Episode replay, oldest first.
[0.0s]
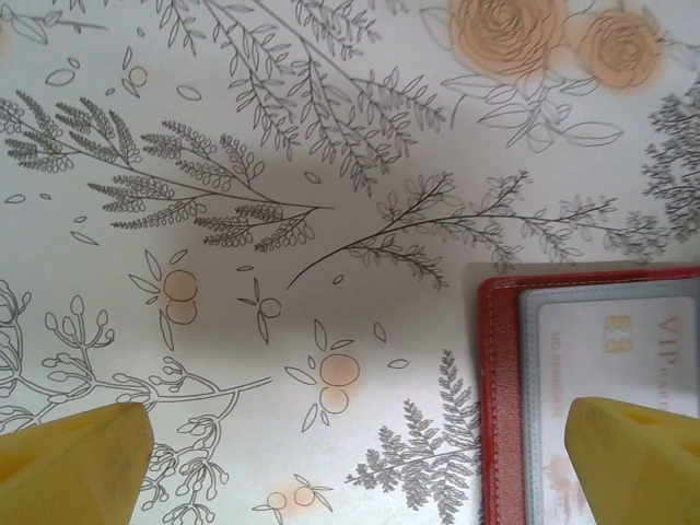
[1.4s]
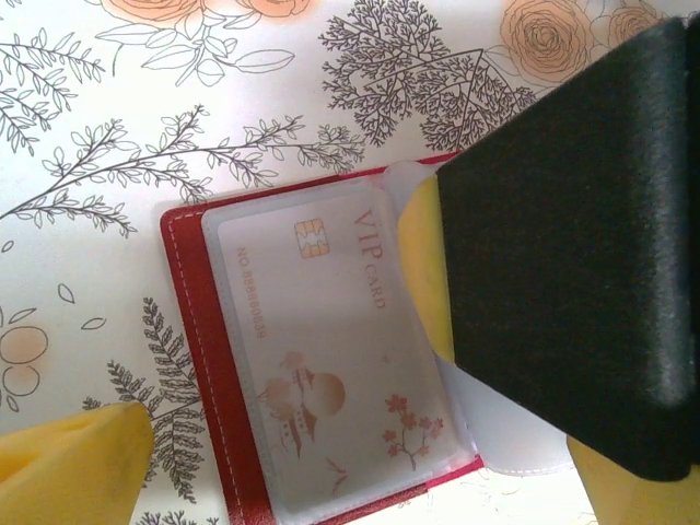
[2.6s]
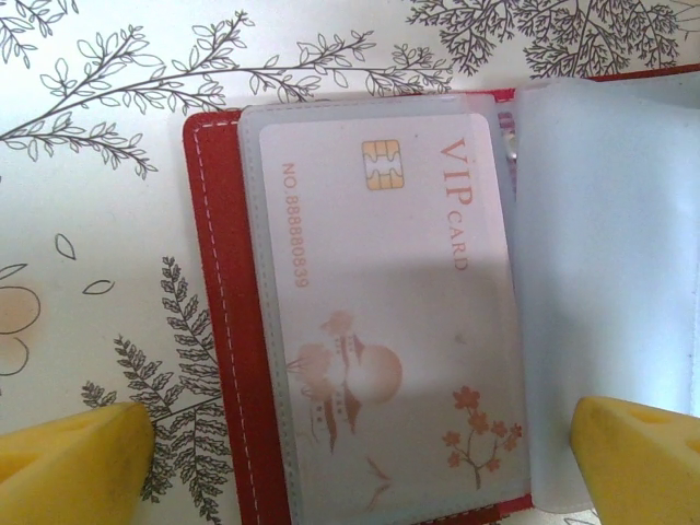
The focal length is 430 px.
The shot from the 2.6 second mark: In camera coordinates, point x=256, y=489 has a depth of 0.09 metres.
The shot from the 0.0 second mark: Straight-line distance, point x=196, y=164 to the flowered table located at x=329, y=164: 0.04 metres.
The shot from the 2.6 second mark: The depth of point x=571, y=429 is 0.09 metres.
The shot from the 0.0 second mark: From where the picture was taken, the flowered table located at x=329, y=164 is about 0.14 metres away.
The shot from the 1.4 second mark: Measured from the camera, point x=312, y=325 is 0.13 metres away.
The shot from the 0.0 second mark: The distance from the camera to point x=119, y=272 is 0.13 metres.
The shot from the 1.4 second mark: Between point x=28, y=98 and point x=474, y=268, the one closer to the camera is point x=474, y=268.
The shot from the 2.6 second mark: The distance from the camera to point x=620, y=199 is 0.10 metres.
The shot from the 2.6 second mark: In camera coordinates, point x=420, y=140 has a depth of 0.10 metres.
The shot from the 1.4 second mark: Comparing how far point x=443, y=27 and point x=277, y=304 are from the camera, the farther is point x=443, y=27.
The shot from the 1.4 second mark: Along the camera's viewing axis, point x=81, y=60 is 0.14 metres out.
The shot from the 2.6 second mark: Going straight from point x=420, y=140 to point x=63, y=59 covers 0.09 metres.
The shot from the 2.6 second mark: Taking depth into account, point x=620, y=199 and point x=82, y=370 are 0.13 metres apart.
